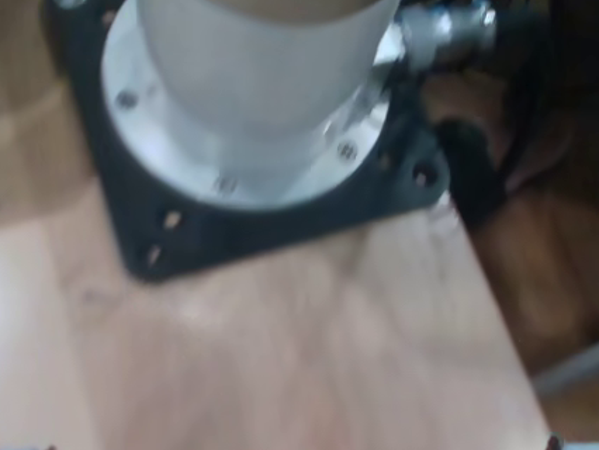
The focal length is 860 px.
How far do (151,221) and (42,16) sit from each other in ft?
0.350

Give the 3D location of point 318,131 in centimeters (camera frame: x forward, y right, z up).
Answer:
(34.4, 0.8, 3.8)

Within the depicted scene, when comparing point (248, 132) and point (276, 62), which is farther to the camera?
point (248, 132)

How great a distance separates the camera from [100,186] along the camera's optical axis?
355 millimetres

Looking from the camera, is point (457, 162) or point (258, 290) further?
point (457, 162)

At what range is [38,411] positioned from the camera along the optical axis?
1.058ft

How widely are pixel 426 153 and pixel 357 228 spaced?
48mm

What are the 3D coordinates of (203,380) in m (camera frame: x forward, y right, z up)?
(0.336, -0.038, -0.061)

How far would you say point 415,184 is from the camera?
0.378 m

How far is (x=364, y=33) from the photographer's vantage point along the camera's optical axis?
11.21 inches

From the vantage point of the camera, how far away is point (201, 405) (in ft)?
1.091

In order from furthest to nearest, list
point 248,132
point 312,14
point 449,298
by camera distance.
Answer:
1. point 449,298
2. point 248,132
3. point 312,14

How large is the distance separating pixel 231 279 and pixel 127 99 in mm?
86

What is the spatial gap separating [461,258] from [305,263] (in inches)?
2.74

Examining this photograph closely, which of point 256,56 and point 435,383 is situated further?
point 435,383

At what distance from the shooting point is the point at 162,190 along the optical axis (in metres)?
0.356

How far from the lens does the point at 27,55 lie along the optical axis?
37.2cm

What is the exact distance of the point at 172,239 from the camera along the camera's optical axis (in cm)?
35.1

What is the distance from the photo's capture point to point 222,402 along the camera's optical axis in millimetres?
334

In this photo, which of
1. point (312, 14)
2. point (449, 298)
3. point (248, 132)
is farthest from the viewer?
point (449, 298)

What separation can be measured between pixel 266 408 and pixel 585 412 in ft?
2.903

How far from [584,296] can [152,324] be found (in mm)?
947

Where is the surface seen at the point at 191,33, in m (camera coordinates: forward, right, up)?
(0.278, -0.034, 0.062)
